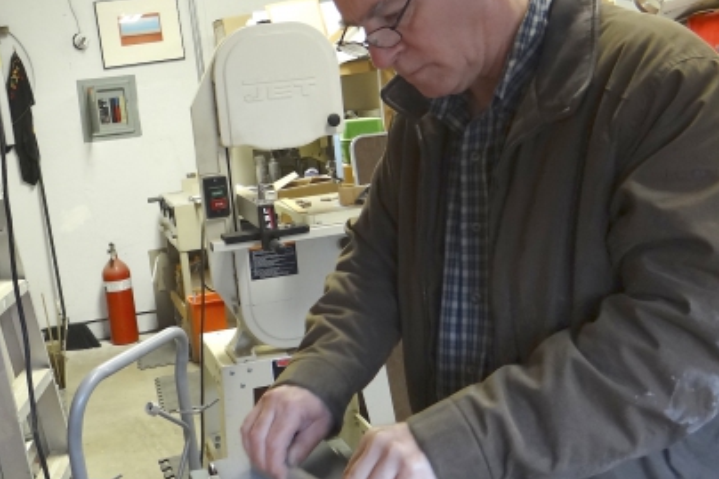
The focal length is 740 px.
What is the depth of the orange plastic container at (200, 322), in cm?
386.5
